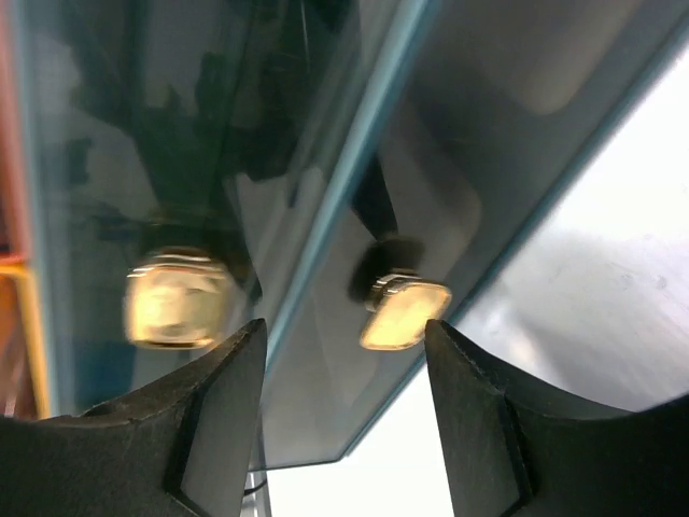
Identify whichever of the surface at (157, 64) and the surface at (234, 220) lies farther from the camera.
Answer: surface at (234, 220)
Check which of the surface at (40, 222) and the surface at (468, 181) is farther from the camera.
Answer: surface at (468, 181)
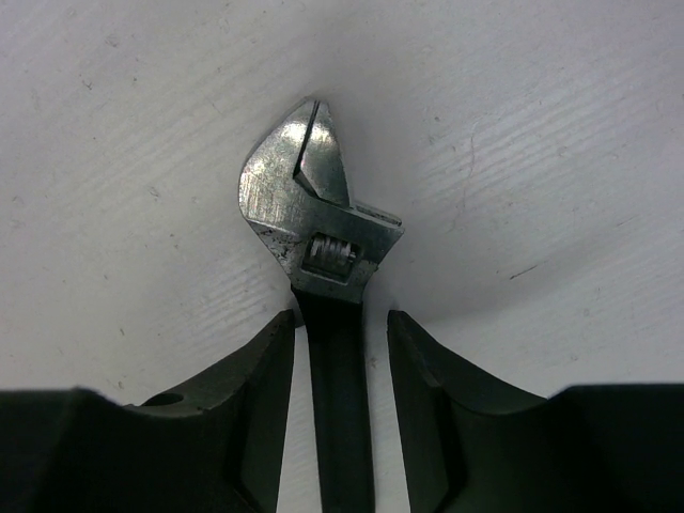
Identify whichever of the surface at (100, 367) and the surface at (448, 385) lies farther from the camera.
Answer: surface at (100, 367)
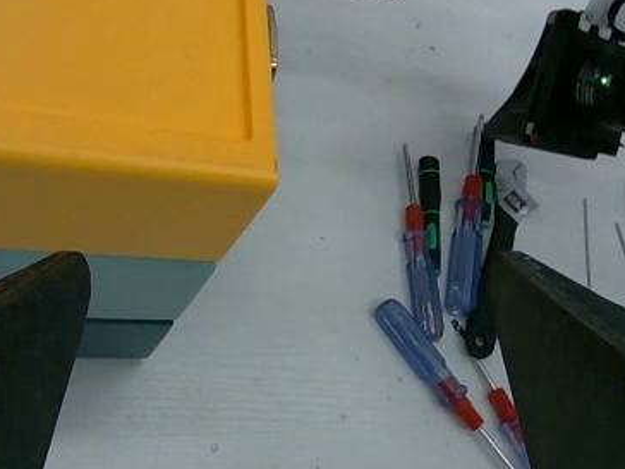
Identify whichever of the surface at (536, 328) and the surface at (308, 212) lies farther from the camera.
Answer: surface at (308, 212)
